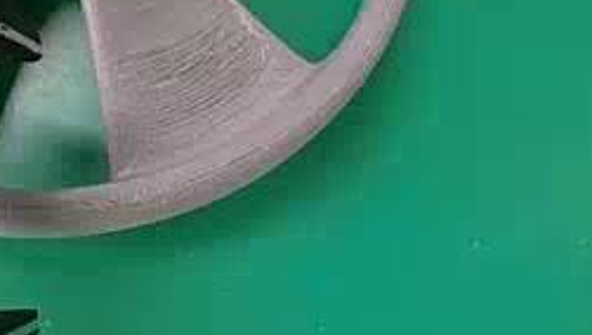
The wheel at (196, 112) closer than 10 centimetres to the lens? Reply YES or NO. NO
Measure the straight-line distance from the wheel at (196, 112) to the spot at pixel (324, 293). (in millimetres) ~95 millimetres
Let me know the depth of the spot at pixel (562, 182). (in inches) Maybe 10.3 inches.
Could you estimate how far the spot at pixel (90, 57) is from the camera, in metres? Estimated at 0.211 metres.
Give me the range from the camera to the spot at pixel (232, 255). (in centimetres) Looks like 21.4 centimetres.
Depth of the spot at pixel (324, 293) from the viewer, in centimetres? 22.3 centimetres from the camera.
